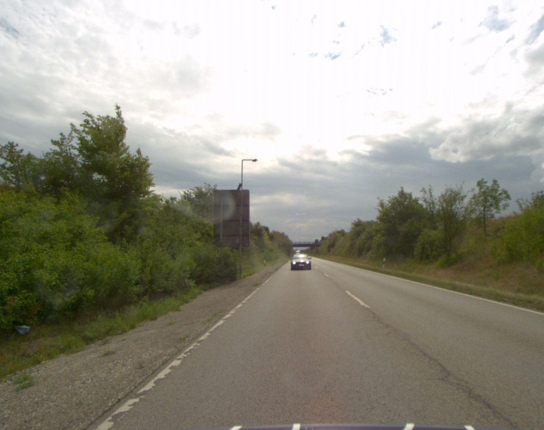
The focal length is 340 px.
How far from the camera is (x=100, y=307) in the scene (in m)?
9.42

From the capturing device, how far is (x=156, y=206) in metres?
19.7

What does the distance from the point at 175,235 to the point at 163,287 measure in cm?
636

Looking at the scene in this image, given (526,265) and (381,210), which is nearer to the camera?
(526,265)

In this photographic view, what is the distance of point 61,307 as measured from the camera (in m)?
7.74

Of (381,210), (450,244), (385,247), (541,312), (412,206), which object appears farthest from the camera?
(381,210)

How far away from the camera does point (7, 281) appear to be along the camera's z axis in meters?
6.95

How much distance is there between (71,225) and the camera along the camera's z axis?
38.3 ft

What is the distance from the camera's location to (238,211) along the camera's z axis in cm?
2274

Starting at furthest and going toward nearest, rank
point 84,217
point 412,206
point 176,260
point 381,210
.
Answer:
point 381,210 > point 412,206 > point 176,260 > point 84,217

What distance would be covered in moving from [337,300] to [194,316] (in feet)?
15.1

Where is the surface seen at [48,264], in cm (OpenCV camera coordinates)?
(-542, 126, 855)

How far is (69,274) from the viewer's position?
837 cm

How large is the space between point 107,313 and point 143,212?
798 cm

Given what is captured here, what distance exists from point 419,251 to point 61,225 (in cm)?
2472

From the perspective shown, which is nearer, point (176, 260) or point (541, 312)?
point (541, 312)

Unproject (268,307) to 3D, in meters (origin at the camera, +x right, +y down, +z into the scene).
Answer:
(-0.08, 2.85, 10.04)

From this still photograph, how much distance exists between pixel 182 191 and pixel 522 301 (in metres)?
31.8

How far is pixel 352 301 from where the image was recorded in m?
10.7

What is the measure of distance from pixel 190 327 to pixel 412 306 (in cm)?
616

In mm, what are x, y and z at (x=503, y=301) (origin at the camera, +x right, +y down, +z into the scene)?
(7337, 2720, 9795)

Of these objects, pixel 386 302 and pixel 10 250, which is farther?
pixel 386 302

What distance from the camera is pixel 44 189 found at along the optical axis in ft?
55.0
